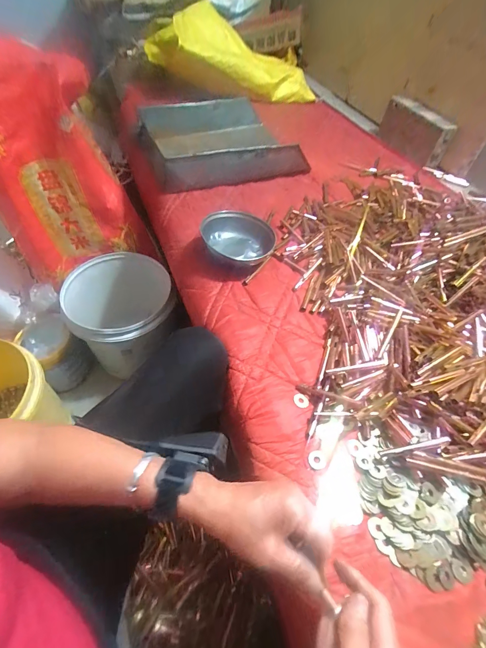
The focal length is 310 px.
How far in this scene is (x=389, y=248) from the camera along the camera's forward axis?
63.0 cm

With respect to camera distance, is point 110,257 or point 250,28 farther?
point 250,28

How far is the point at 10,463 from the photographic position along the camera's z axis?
0.281 meters

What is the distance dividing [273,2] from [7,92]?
3.322 feet

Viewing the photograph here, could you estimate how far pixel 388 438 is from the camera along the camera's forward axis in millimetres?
424

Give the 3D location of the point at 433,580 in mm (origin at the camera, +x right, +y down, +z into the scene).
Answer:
(202, 272, 333)

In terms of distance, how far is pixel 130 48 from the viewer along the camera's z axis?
130.5cm

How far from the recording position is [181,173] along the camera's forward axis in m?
0.782

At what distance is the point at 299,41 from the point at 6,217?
1.275 meters

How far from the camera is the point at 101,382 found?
836mm

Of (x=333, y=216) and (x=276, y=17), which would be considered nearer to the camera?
(x=333, y=216)

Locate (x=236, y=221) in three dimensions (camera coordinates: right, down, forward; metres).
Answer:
(-0.014, -0.210, 0.642)

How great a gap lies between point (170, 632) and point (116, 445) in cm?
41.4

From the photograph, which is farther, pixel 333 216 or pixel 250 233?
pixel 333 216

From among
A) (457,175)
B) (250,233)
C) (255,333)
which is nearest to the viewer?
(255,333)

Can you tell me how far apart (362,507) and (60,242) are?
0.880m

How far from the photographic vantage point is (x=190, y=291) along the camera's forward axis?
583mm

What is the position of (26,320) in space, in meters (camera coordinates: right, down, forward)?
(-0.595, -0.010, 0.864)

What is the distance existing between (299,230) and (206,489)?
55.4cm

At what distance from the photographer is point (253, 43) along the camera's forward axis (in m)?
1.158

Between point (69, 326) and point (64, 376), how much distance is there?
0.518ft

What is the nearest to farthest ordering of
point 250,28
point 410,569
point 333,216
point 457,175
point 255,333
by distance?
point 410,569 → point 255,333 → point 333,216 → point 457,175 → point 250,28

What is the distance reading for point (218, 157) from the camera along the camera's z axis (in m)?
0.741
